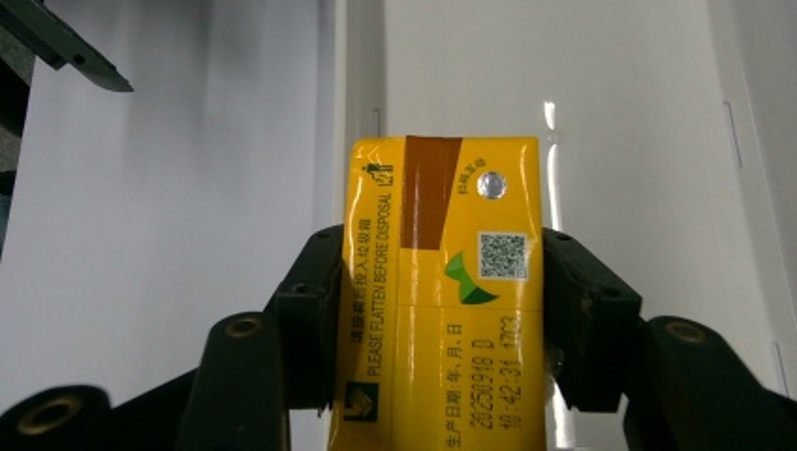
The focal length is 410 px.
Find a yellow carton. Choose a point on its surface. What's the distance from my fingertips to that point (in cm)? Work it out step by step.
Where the fingertips would meet: pixel (430, 249), depth ≈ 11.2 cm
Yellow carton: pixel (438, 386), depth ≈ 8.0 cm
Forward = object depth − fingertip depth = 8.0 − 11.2 = -3.2 cm
Right of the fingertips ≈ -0.1 cm
Down from the fingertips ≈ 2.5 cm
Distance = √(forward² + right² + down²) = √((-3.2)² + (-0.1)² + 2.5²) = 4.1 cm
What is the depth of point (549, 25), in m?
0.218
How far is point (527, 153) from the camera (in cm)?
9.0
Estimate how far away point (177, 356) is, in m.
0.185
